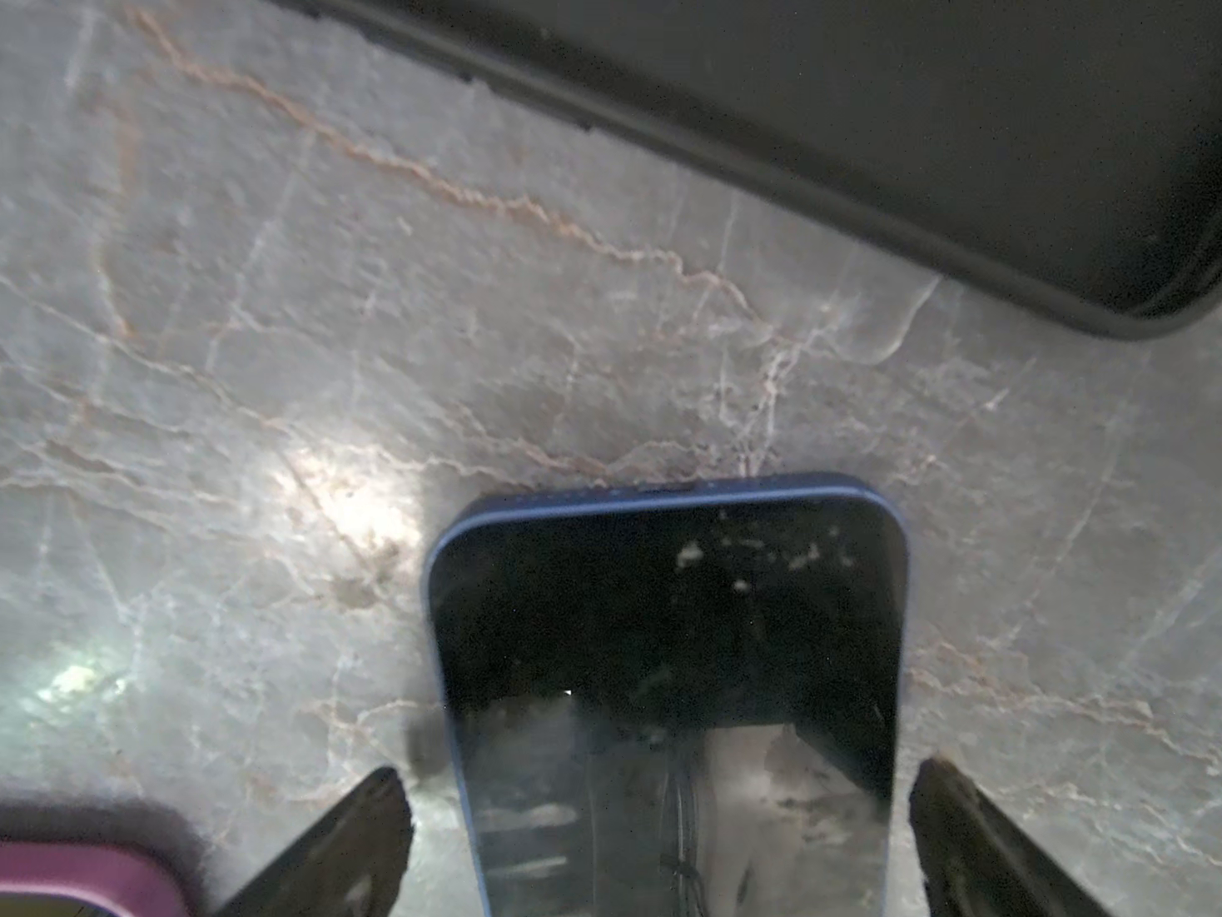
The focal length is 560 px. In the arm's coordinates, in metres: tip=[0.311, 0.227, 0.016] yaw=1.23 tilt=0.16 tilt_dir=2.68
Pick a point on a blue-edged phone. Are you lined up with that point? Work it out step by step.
Blue-edged phone: at (668, 622)
Where the gripper would land: (651, 802)
Offset right in the picture ≈ 0.003 m
Offset up in the picture ≈ 0.033 m
Picture right, in the arm's axes = (cos(yaw), sin(yaw)) = (cos(1.23), sin(1.23)) = (0.334, 0.942)
Picture up, in the arm's axes = (-sin(yaw), cos(yaw)) = (-0.942, 0.334)
Move = offset right * picture right + offset up * picture up = 0.003 * (0.334, 0.942) + 0.033 * (-0.942, 0.334) = (-0.030, 0.014) m
New position = tip + move = (0.311, 0.227) + (-0.030, 0.014) = (0.281, 0.241) m
Length of the move = sqrt((-0.030)^2 + 0.014^2) = 0.033 m
Lined up (within 0.02 m)? 0.033 >= 0.02, so no
